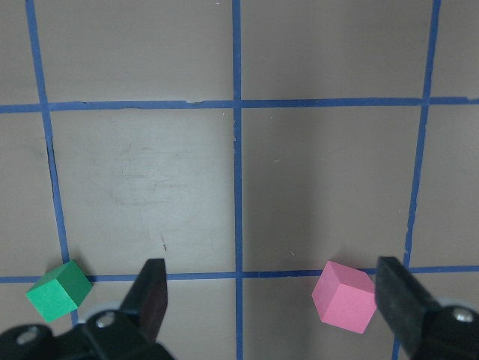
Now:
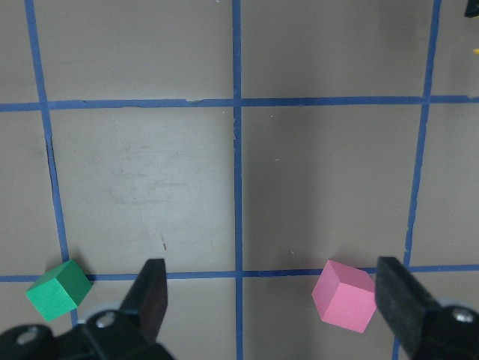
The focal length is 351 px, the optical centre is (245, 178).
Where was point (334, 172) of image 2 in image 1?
[333, 173]
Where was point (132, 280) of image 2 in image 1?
[132, 281]
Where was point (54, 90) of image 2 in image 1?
[54, 91]
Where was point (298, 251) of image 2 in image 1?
[298, 252]
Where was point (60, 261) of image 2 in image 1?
[61, 262]
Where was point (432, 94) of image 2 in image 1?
[431, 95]
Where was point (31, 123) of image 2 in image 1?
[31, 124]
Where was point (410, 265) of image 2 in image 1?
[410, 265]
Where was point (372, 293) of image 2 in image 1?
[372, 294]
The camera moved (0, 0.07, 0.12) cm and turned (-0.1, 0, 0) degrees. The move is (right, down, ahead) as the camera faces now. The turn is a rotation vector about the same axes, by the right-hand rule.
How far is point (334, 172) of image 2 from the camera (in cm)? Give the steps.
Same point in image 1: (333, 173)
Lens distortion: small
With the camera's turn undone = (333, 173) rotated by (0.1, 0, 0) degrees = (333, 172)
Shift in x = 333 − 334 = -1 px, too small to triangulate
Depth by eye ≈ 46.1 cm
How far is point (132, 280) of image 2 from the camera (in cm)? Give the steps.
Same point in image 1: (132, 281)
Lens distortion: small
With the camera's turn undone = (132, 281) rotated by (0.1, 0, 0) degrees = (132, 280)
Shift in x = 132 − 132 = 0 px, too small to triangulate
Depth by eye ≈ 49.2 cm
